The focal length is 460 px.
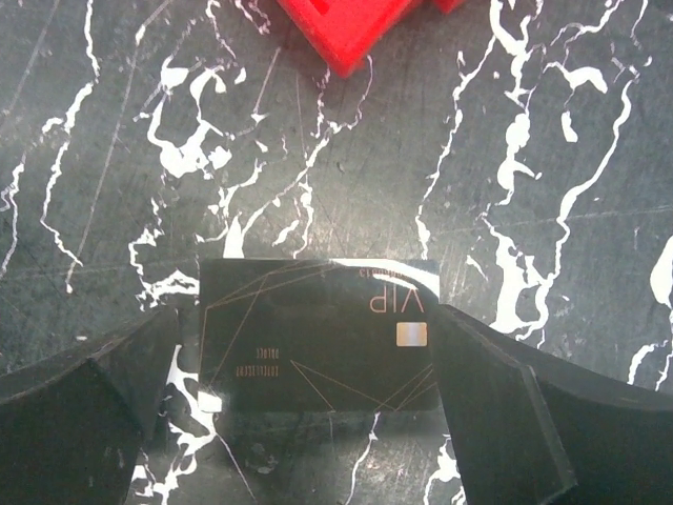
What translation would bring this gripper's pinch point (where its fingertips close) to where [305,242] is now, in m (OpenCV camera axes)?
(0.000, -0.024, 0.014)

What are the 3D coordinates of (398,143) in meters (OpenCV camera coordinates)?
(0.022, -0.040, 0.168)

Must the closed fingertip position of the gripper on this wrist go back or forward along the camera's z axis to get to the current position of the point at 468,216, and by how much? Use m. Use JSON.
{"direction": "forward", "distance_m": 0.021}

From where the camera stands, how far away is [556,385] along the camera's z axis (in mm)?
80

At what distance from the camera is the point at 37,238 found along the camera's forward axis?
0.152 meters

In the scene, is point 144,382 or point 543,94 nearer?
point 144,382

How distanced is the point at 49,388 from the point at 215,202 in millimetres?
94

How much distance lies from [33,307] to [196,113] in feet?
0.293

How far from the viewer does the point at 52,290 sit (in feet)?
0.499

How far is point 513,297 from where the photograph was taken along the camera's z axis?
0.557ft

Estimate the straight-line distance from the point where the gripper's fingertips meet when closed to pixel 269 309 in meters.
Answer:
0.016

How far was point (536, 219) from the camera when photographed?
0.566 feet

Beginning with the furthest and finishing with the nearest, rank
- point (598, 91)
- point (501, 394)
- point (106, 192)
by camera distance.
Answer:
point (598, 91), point (106, 192), point (501, 394)

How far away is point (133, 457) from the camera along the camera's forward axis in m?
0.109

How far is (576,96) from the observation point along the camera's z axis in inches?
6.96

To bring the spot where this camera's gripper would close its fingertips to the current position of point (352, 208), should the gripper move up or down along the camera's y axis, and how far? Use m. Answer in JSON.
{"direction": "up", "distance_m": 0.036}

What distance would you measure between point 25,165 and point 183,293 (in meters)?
0.072

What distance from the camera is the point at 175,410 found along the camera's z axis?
0.155 meters

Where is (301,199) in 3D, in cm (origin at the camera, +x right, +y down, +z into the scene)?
(-1.3, -1.9, 16.3)

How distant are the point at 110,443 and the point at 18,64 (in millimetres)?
140

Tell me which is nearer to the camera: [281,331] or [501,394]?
[501,394]

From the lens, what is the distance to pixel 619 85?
0.179m

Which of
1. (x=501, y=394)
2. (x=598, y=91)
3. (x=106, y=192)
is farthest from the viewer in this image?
(x=598, y=91)

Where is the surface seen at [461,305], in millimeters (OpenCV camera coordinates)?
(45, 19, 167)

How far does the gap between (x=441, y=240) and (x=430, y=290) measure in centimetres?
1.9

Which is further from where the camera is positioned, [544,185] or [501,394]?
[544,185]

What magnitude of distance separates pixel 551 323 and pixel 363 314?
0.069 m
